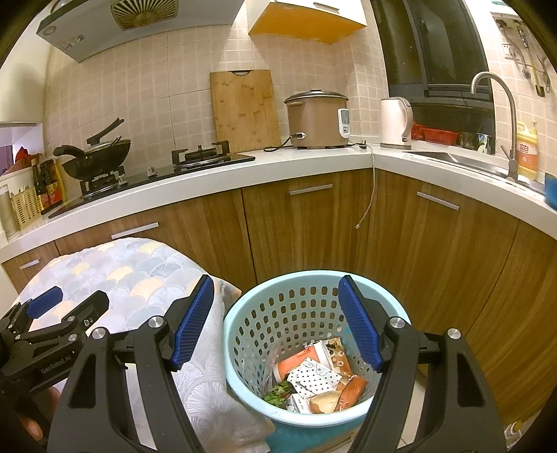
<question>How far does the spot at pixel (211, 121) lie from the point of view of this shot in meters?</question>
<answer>0.934</answer>
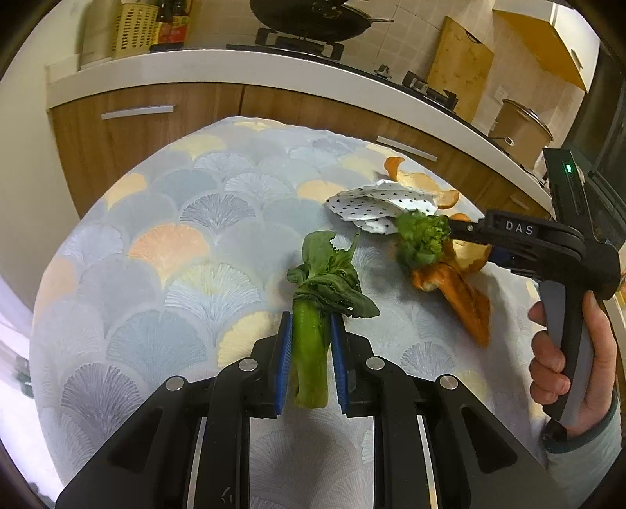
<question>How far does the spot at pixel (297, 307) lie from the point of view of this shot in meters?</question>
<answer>0.117</answer>
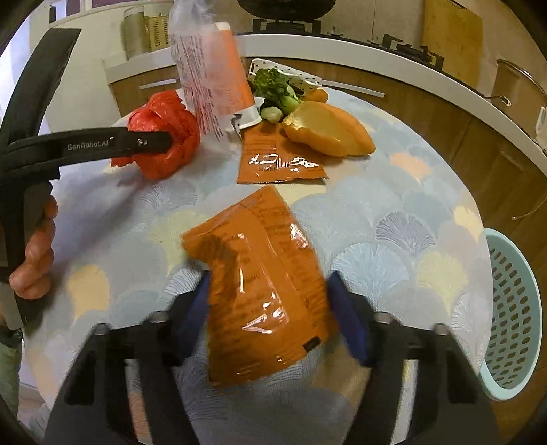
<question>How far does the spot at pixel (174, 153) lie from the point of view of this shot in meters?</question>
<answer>0.172</answer>
